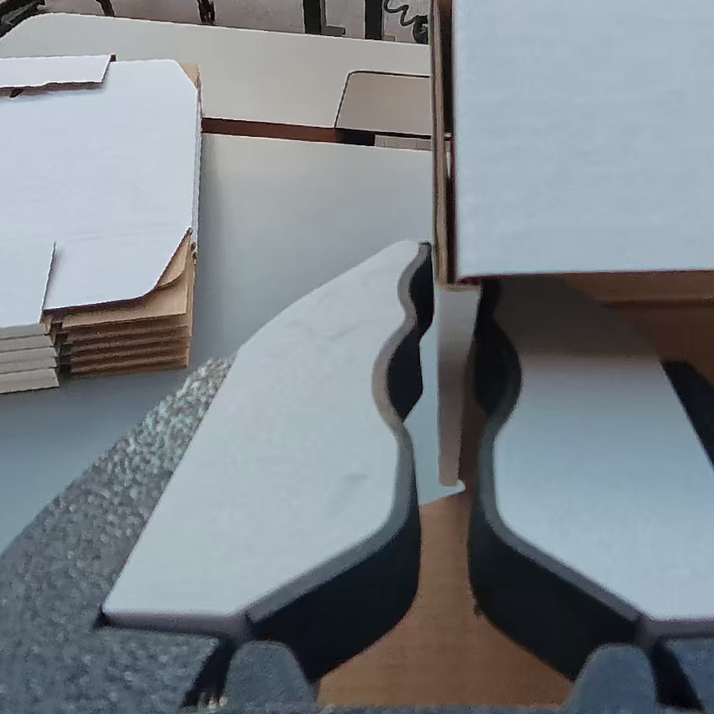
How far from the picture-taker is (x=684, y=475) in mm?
74

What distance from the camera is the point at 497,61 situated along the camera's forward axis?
0.260 feet

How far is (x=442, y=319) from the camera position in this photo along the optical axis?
116mm

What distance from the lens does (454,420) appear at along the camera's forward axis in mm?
136

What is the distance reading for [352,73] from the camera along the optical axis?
1.703ft

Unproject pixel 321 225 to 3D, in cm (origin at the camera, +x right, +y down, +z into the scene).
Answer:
(-1.6, -7.9, 38.5)

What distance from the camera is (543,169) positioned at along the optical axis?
7.5 cm

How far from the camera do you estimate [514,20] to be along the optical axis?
0.264 ft

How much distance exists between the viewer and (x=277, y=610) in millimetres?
67

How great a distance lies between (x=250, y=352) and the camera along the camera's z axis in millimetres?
98
